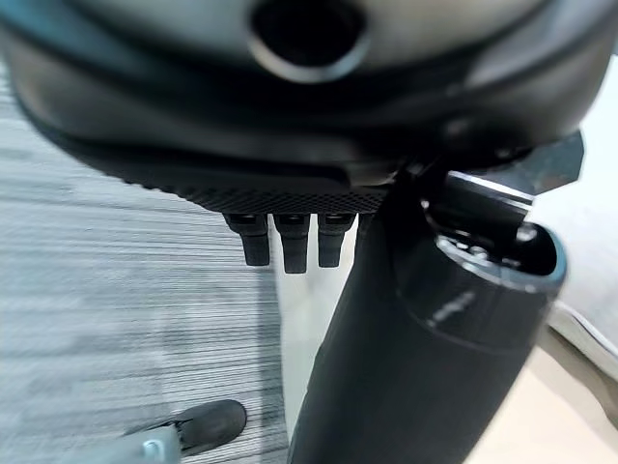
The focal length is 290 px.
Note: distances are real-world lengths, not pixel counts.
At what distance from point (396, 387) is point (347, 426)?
2.3 centimetres

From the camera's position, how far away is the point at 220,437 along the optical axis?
50.5cm

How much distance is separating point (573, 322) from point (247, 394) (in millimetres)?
518

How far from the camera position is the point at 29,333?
1.581 feet

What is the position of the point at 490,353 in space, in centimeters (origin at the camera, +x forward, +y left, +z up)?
(6.3, -3.6, -2.4)

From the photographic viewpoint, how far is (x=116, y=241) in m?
0.568

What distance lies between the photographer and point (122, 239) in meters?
0.571

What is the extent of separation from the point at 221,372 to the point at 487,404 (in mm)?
573

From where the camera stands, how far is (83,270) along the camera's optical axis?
53.9 centimetres

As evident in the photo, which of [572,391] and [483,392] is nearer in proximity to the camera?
[483,392]

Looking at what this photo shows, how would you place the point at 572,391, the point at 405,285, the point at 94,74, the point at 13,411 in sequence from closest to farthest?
the point at 94,74 < the point at 405,285 < the point at 572,391 < the point at 13,411

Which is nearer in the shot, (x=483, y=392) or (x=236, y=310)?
(x=483, y=392)

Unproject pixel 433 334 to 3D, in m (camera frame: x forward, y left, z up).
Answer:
(0.064, -0.024, -0.020)

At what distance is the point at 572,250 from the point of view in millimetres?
322

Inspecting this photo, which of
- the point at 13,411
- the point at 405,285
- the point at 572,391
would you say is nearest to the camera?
the point at 405,285

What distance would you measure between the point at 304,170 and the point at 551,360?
0.339 metres

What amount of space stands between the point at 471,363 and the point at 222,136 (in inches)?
2.77

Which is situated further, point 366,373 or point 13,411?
point 13,411

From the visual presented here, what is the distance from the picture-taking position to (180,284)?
57.9 cm

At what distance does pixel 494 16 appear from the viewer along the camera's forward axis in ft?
0.134

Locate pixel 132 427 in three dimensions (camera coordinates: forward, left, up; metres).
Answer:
(0.484, 0.316, -0.306)

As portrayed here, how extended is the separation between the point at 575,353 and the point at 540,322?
32.6cm

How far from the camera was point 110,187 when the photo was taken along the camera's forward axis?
59.6 cm
